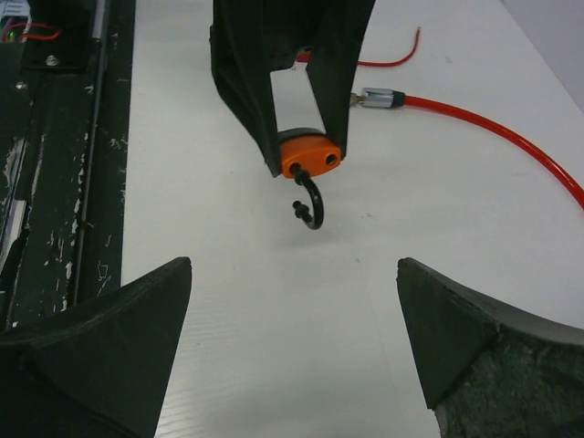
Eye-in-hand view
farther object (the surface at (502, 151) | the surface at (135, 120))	surface at (502, 151)
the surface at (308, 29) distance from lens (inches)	9
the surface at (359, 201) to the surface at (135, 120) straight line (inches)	11
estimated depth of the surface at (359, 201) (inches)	17
